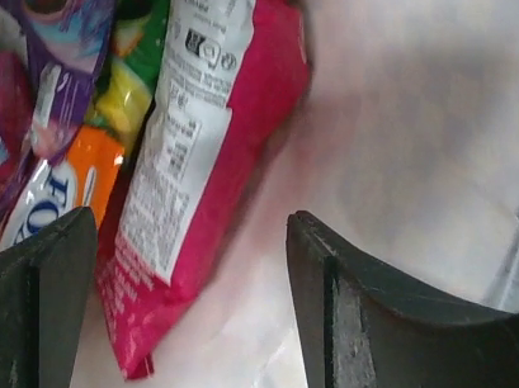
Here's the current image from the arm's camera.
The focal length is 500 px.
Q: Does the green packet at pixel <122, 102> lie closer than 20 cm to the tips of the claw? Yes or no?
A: yes
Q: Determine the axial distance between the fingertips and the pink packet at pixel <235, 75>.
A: About 7.1 cm along the axis.
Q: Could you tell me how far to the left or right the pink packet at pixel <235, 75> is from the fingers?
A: Approximately 1.3 cm right.
